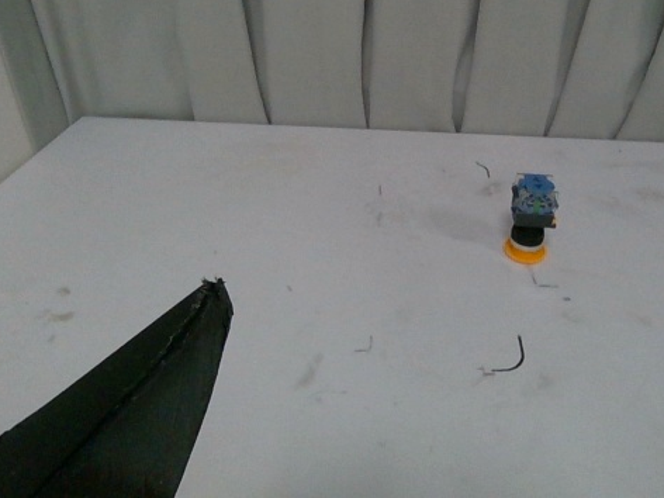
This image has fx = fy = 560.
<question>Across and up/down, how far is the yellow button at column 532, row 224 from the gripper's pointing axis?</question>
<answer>Move 108 mm to the right and 216 mm down.</answer>
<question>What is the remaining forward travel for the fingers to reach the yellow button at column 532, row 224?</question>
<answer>320 mm more.</answer>
